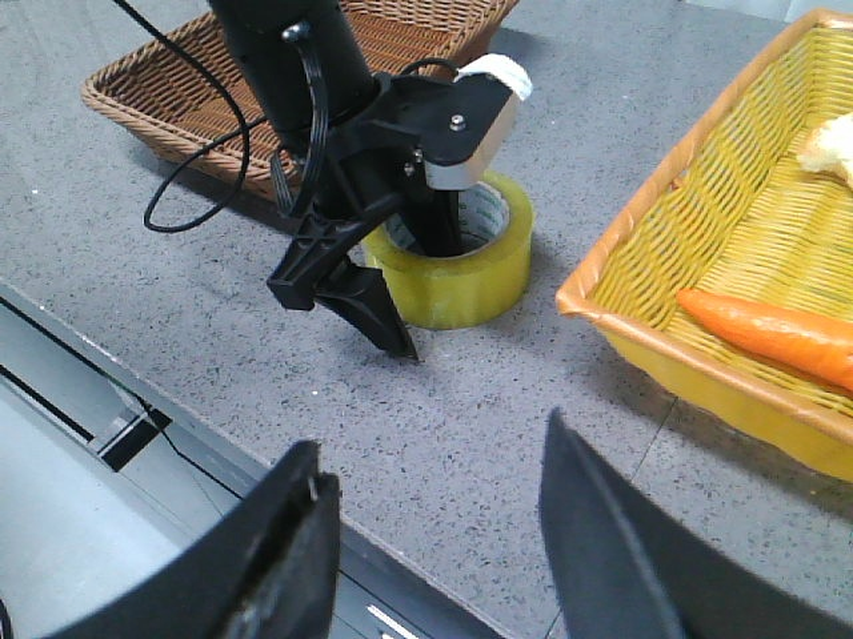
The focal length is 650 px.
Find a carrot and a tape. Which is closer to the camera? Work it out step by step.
Carrot: pixel (813, 342), depth ~ 33.1 cm
Tape: pixel (460, 292), depth ~ 39.2 cm
Depths: 33.1 < 39.2
Closer: carrot
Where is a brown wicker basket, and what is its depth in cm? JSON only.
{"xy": [149, 92], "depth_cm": 57.2}
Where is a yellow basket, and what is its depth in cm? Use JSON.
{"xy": [727, 218], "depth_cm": 43.4}
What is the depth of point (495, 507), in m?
0.334
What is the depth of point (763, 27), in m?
0.637
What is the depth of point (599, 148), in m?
0.529
